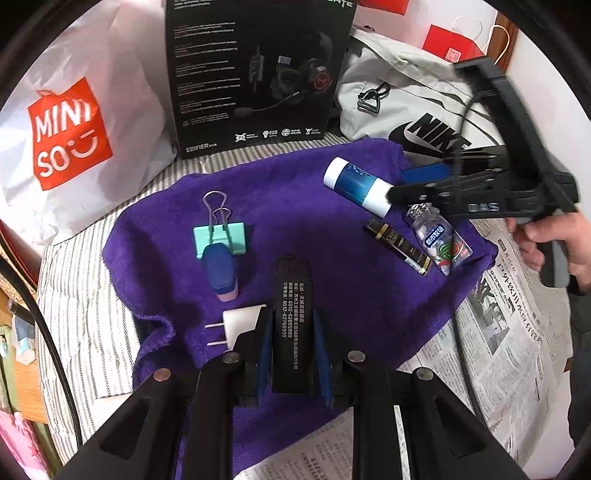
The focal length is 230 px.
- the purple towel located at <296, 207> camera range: 9 inches
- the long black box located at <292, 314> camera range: 5 inches
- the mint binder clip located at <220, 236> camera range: 7 inches
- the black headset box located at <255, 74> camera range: 8 inches
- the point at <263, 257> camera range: 7 inches
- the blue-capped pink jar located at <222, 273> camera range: 6 inches
